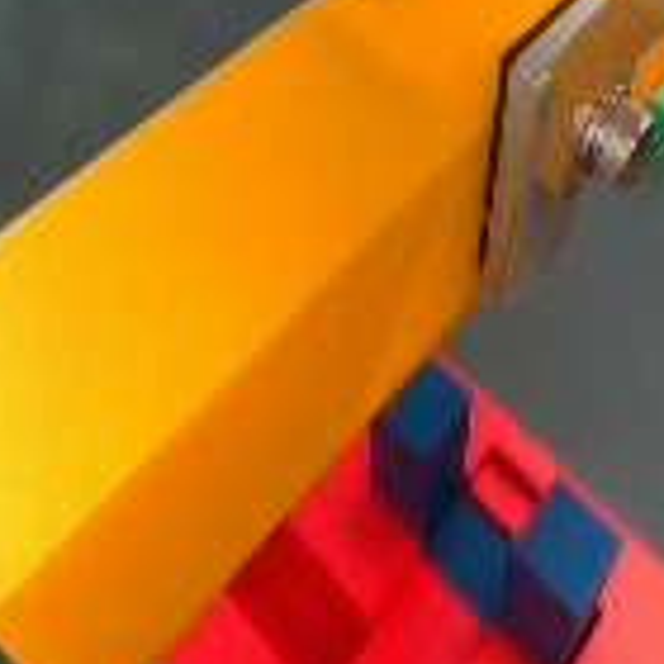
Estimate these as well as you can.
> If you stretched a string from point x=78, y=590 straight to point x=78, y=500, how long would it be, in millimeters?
About 11mm
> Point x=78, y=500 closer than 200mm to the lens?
Yes
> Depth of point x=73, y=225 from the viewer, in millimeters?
About 119mm
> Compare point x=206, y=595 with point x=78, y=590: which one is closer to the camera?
Point x=78, y=590
